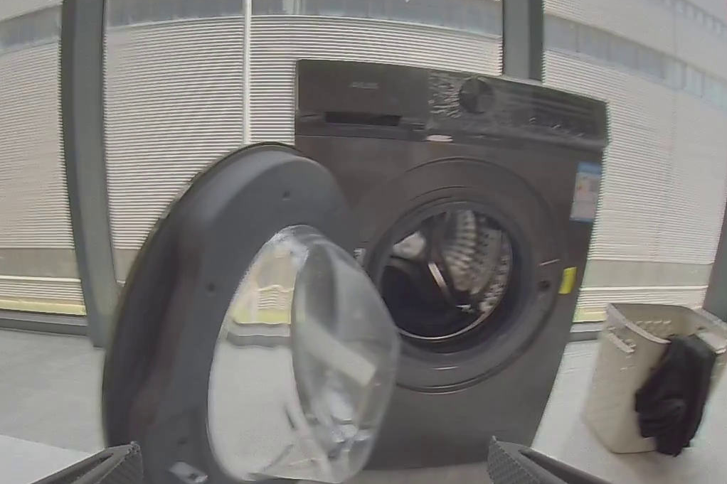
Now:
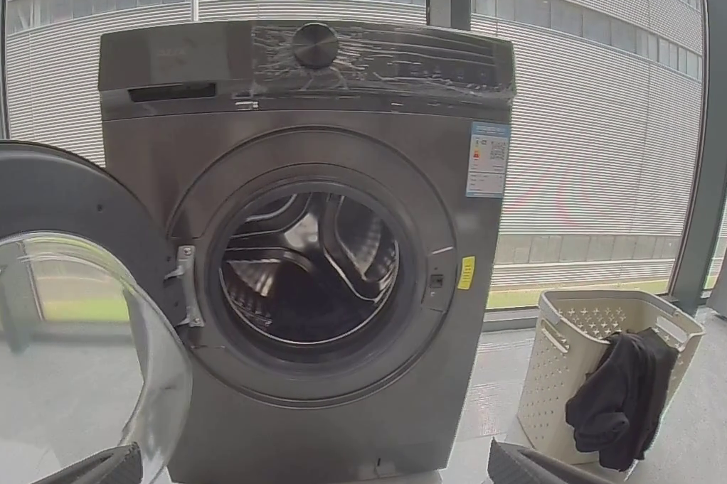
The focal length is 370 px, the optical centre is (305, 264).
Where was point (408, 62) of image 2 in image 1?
[539, 113]
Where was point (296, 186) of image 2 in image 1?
[451, 205]
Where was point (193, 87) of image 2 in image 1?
[381, 117]
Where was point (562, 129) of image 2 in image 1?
[612, 161]
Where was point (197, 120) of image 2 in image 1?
[381, 145]
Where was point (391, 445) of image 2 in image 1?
[491, 430]
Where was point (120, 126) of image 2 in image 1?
[315, 142]
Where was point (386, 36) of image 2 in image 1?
[522, 91]
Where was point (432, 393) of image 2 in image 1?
[530, 382]
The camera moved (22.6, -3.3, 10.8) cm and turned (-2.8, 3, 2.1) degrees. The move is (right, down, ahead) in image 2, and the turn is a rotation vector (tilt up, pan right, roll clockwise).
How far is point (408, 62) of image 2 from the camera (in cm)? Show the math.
Match in image 1: (539, 113)
Lens distortion: too large to triangulate
Estimated depth ≈ 44.6 cm
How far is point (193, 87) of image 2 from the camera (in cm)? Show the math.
Match in image 1: (381, 117)
Lens distortion: too large to triangulate
Estimated depth ≈ 44.1 cm
